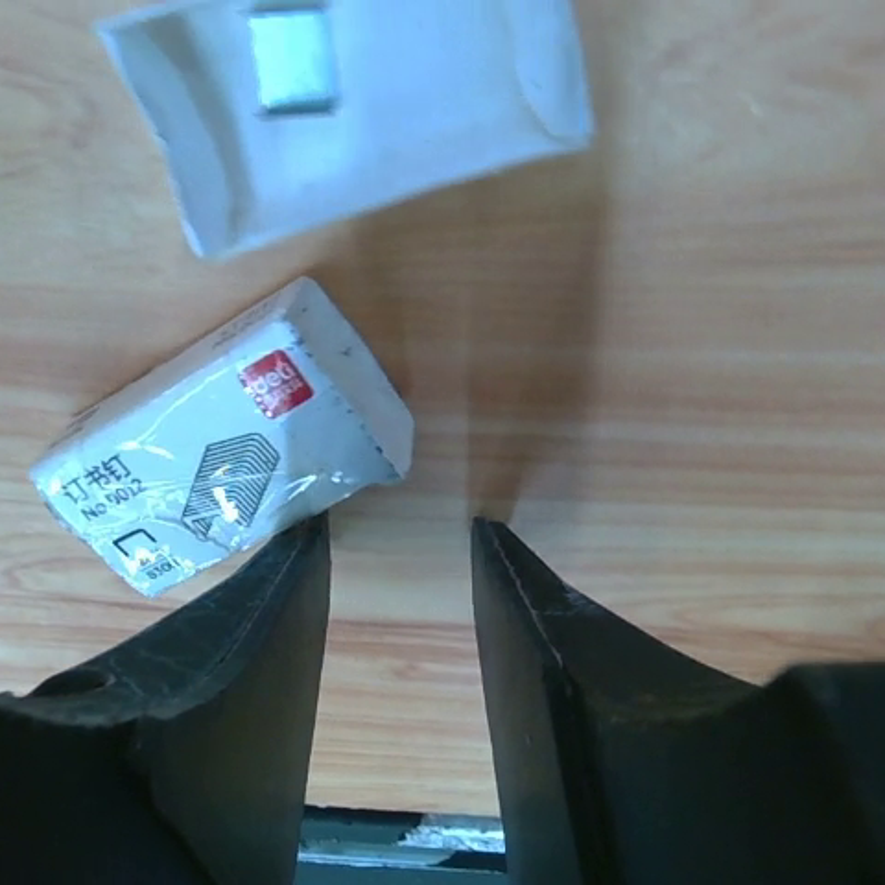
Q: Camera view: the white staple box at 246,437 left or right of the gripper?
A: Left, that's it.
